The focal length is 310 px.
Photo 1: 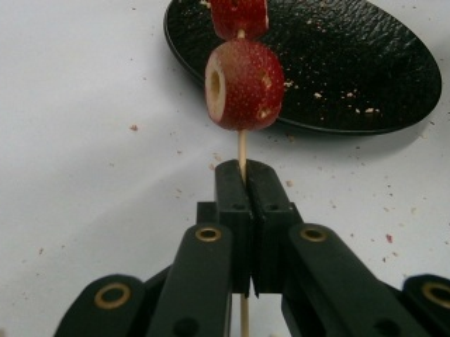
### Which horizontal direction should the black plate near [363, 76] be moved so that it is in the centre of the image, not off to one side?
Left.

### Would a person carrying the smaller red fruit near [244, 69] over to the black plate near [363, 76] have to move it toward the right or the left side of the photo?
Right.

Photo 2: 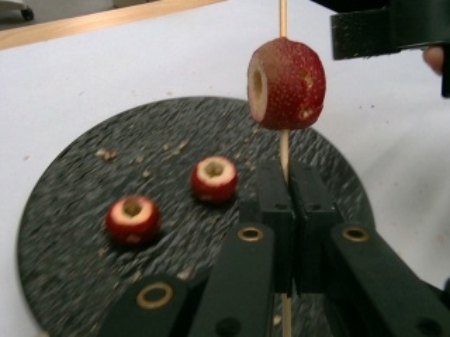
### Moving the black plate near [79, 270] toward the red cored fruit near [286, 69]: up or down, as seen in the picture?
Up.

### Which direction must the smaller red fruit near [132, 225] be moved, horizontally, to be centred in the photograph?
Right.

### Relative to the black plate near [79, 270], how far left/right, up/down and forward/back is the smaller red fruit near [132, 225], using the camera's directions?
Right: 2.4 centimetres; up: 2.2 centimetres; forward: 0.9 centimetres.

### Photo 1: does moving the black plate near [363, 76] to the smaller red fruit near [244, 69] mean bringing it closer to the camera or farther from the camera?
Closer.

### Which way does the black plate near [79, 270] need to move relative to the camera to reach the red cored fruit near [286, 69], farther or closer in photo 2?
Closer.

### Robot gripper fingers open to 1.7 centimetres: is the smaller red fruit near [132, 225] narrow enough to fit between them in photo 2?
No.

